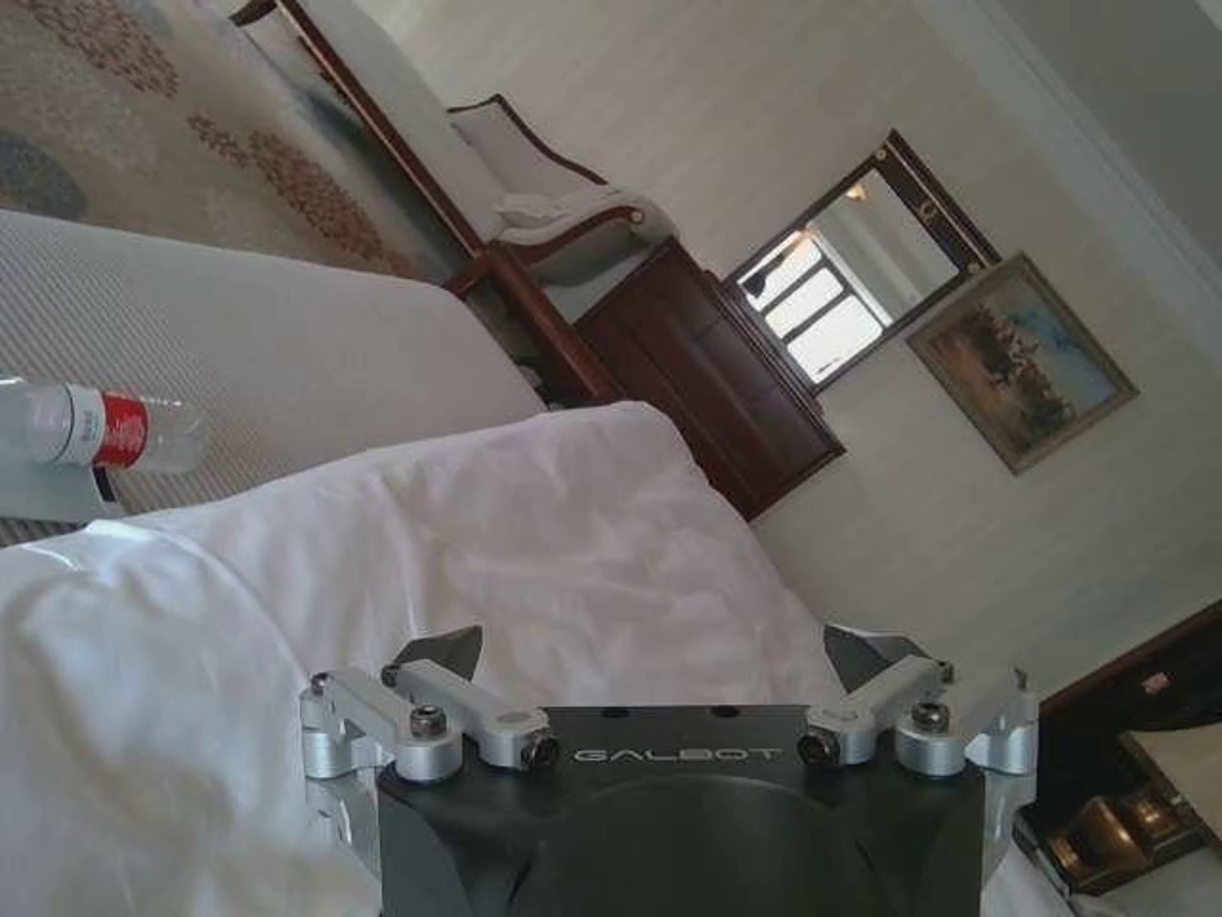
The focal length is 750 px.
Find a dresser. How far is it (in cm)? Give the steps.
Position in the image: (684, 348)
Opposite edges: (624, 281), (803, 480)
Size in pixels = √((803 − 624)² + (480 − 281)²) = 268 px
Real size ≈ 115.3 cm
Distance = focal length × real size / size in pixels = 750 × 115.3 / 268 = 322.7 cm
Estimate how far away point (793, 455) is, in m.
3.204
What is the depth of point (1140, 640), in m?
3.419
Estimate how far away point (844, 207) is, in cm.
340.6
